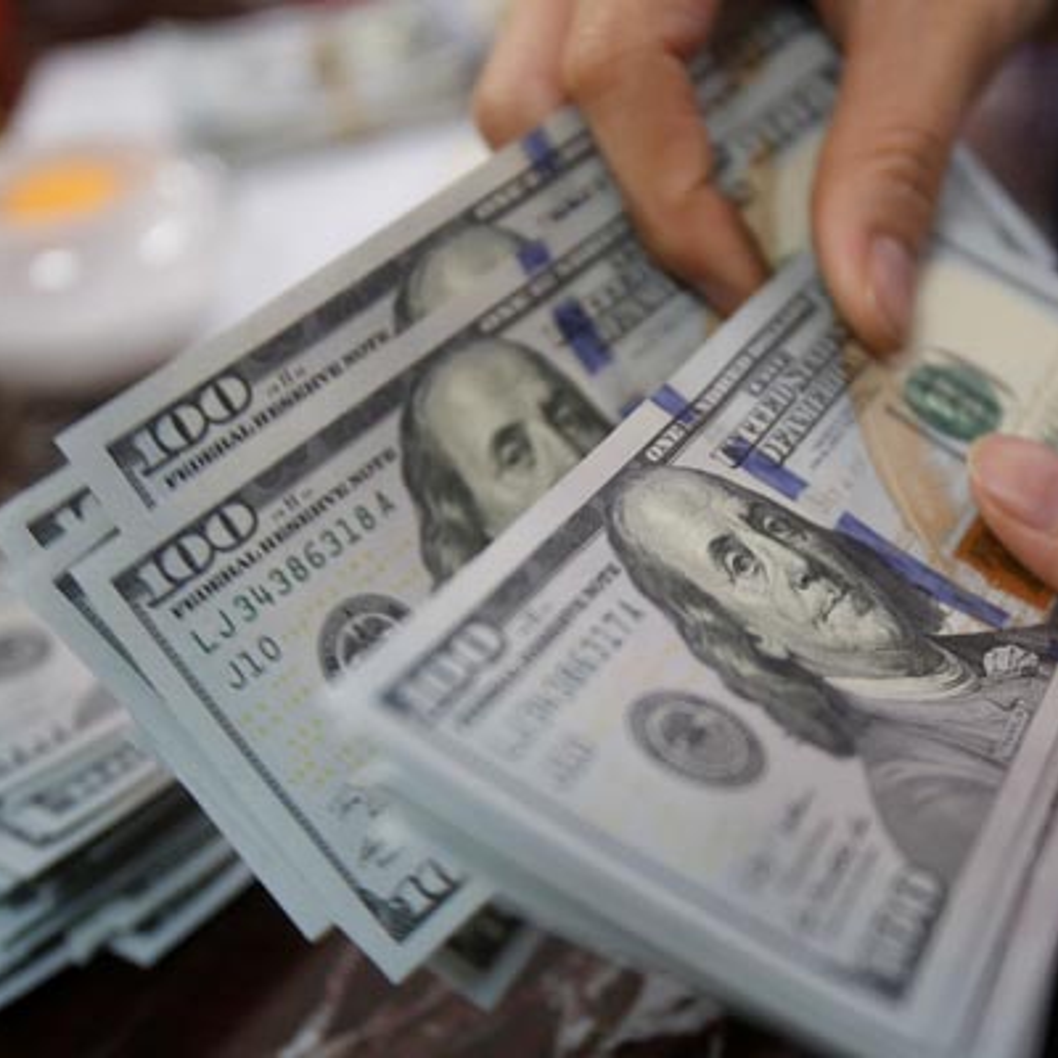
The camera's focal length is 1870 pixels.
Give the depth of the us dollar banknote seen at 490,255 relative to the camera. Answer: Approx. 28.1 cm
